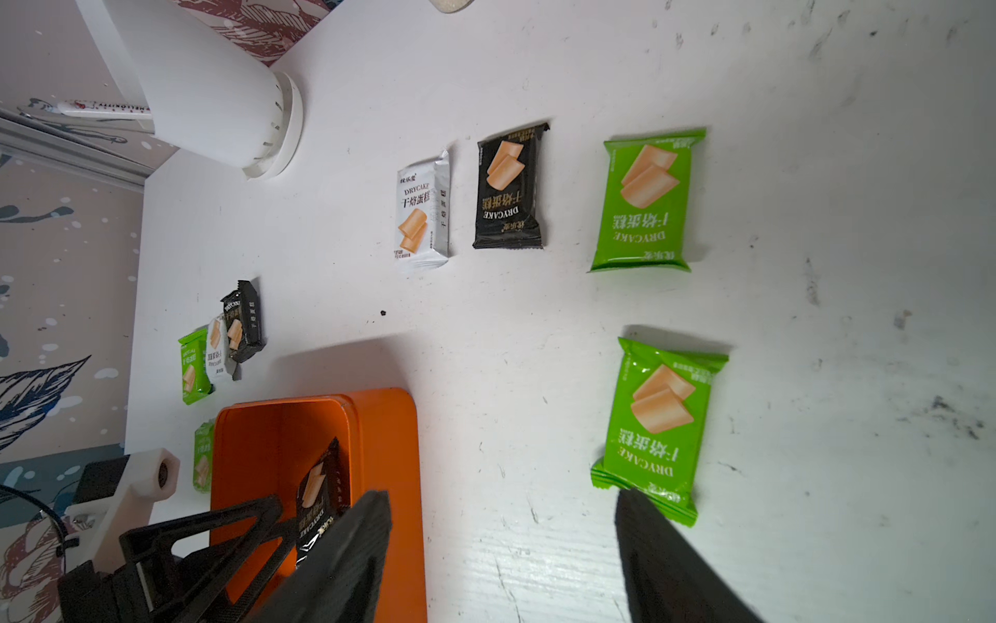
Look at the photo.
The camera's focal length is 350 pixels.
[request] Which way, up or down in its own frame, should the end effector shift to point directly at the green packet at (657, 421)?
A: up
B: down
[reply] B: down
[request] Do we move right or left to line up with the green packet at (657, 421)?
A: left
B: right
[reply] B: right
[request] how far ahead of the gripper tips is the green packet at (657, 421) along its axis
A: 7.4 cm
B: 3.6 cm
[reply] A: 7.4 cm
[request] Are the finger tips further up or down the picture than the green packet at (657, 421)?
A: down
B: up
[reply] A: down
